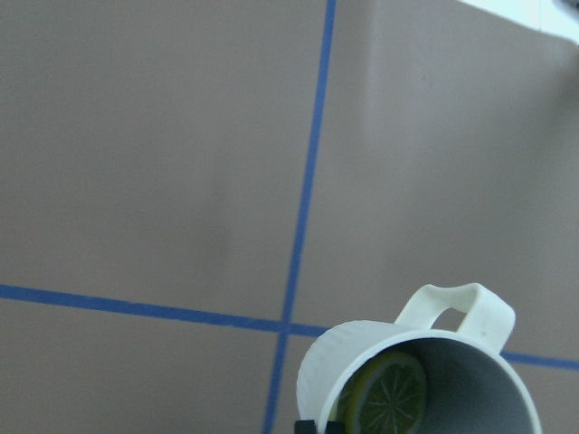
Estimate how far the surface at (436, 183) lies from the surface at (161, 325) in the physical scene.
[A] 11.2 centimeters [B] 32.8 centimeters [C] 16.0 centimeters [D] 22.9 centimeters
B
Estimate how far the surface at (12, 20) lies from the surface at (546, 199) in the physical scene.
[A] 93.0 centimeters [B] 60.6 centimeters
B
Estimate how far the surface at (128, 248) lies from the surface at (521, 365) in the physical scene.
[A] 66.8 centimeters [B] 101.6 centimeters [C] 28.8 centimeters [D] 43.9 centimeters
D
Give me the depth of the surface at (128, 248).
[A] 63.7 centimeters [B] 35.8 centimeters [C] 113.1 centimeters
B
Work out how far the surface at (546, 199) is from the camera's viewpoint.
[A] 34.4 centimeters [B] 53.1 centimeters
B
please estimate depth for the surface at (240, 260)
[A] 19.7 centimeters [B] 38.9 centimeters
B
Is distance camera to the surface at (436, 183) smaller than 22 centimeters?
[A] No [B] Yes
A
